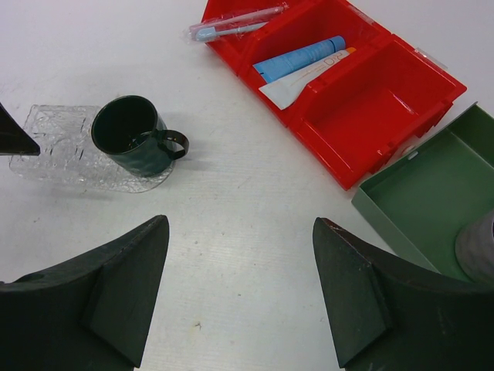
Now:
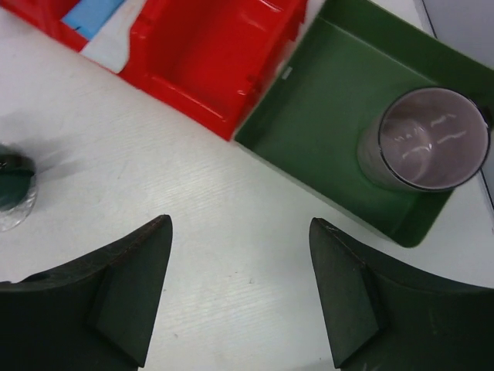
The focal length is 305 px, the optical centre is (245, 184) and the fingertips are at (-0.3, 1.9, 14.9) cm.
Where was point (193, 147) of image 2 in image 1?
[309, 186]
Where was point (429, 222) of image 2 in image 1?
out of view
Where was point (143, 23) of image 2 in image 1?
[319, 83]
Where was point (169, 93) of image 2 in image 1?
[314, 137]
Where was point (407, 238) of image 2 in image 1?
out of view
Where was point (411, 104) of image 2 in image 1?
out of view
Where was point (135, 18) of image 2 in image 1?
[313, 78]
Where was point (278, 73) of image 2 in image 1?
[406, 153]
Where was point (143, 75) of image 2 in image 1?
[300, 118]
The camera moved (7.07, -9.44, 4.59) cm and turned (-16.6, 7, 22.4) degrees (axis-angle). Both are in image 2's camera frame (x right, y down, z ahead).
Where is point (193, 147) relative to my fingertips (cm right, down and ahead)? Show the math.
In image 1: (309, 186)
Lens distortion: small
Without the rotation = (309, 186) rotated by (16.6, -7, -22.4) degrees = (252, 80)
Disparity in y = 80 − 147 = -67 px
Pixels from centre = 80 − 184 = -104 px
Depth = (focal length × move down − pixels from centre × move ahead) ÷ disparity = (305 × (-9.44) − (-104) × 4.59) ÷ (-67) = (-2879.2 − (-477.36)) ÷ (-67) = -2401.84 ÷ (-67) = 35.8 cm
Right of the camera = (x − centre x) × depth ÷ focal length = (193 − 245) × 35.8 ÷ 305 = -6.1 cm
Down from the camera = (y − centre y) × depth ÷ focal length = (147 − 184) × 35.8 ÷ 305 = -4.3 cm
From the fingertips = (right, down, depth) − fingertips = (-6.1, -4.3, 35.8) − (-0.3, 1.9, 14.9) = (-5.8, -6.2, 20.9) cm
If I closed now, would that point be between the fingertips? no
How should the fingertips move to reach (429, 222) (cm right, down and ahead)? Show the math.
In image 1: out of view, so can't triangulate
Depth ≈ 27.7 cm
Right of the camera ≈ 17.0 cm
Down from the camera ≈ 3.5 cm
From the fingertips = (right, down, depth) − fingertips = (17.0, 3.5, 27.7) − (-0.3, 1.9, 14.9) = (17.3, 1.6, 12.8) cm
If I closed now, would that point be between the fingertips? no
